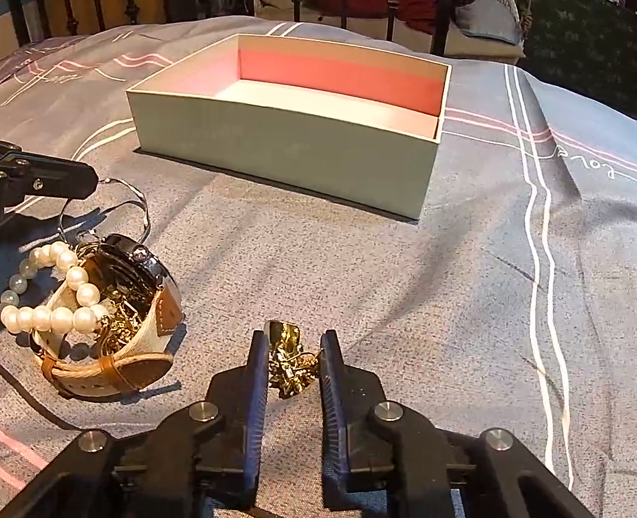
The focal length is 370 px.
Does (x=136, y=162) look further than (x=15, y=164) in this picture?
Yes

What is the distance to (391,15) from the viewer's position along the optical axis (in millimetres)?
705

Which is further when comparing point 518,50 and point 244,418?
point 518,50

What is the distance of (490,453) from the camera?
6.5 cm

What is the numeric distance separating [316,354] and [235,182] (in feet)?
0.394

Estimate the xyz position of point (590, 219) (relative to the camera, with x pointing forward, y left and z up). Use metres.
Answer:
(0.190, -0.178, 0.024)

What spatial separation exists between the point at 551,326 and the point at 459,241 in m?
0.063

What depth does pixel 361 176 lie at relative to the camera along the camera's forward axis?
0.187 meters

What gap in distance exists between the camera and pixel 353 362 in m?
0.124

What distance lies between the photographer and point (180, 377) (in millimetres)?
121

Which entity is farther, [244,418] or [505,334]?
[505,334]

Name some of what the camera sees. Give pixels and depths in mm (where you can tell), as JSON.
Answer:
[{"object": "watch", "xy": [131, 273], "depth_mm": 120}, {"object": "bangle", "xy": [142, 207]}, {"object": "small gold ornament", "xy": [289, 368], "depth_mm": 119}]

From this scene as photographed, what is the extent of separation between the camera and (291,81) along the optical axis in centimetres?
31.0

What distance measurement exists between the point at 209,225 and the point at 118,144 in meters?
0.123

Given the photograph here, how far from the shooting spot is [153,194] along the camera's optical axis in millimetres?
193

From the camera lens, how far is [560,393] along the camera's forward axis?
118 millimetres

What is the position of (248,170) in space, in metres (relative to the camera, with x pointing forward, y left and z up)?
(0.210, 0.041, 0.052)

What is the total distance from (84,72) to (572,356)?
1.796 ft
